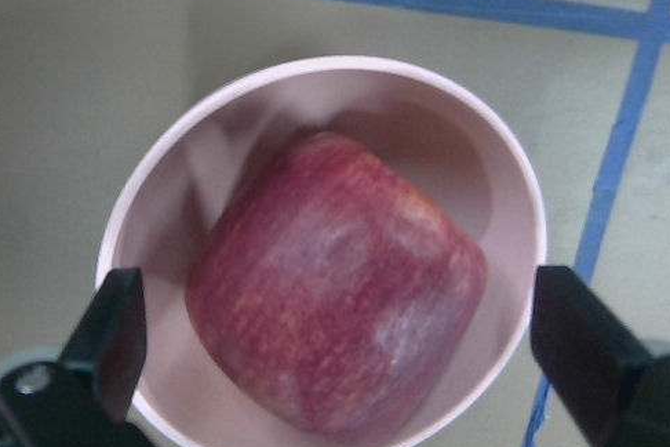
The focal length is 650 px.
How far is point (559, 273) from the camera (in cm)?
13.7
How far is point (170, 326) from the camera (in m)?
0.200
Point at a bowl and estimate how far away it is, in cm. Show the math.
Pixel: (414, 117)
Edges: (98, 260), (543, 260)
Apparent size = 543 − 98 = 445 px
True size ≈ 11.8 cm
Distance = focal length × true size / apparent size = 650 × 11.8 / 445 = 17.2 cm
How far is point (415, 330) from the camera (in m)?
0.169
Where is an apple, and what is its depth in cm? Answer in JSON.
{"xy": [335, 287], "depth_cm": 16.1}
